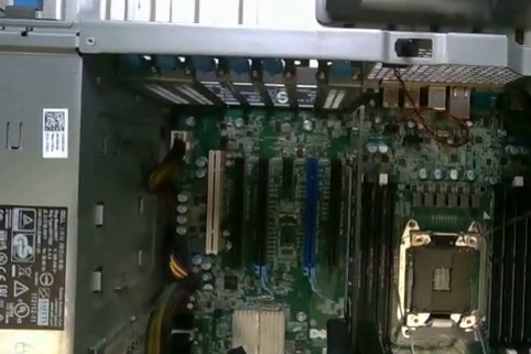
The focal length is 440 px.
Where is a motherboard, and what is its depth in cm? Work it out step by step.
Pixel: (286, 192)
Edges: (180, 245), (519, 240)
Apparent span = sqrt((519 - 180)^2 + (245 - 240)^2) = 339 px
Physical span: about 29.4 cm
Distance = focal length * physical span / apparent span = 440 * 29.4 / 339 = 38.2 cm
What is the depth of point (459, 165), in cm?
37.9
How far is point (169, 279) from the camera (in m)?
0.380
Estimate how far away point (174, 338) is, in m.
0.357
